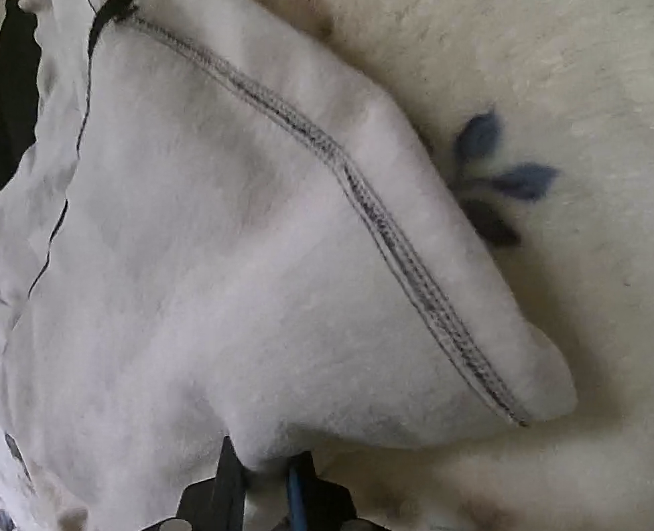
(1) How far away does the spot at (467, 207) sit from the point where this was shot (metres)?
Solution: About 0.108m from the camera.
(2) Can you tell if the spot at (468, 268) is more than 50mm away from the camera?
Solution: Yes.
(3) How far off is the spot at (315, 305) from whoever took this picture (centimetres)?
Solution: Roughly 9.3cm from the viewpoint.
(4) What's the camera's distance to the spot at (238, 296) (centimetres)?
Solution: I'd say 10.8cm.
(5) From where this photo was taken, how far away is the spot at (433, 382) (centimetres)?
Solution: 8.4cm.
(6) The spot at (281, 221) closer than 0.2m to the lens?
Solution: Yes.
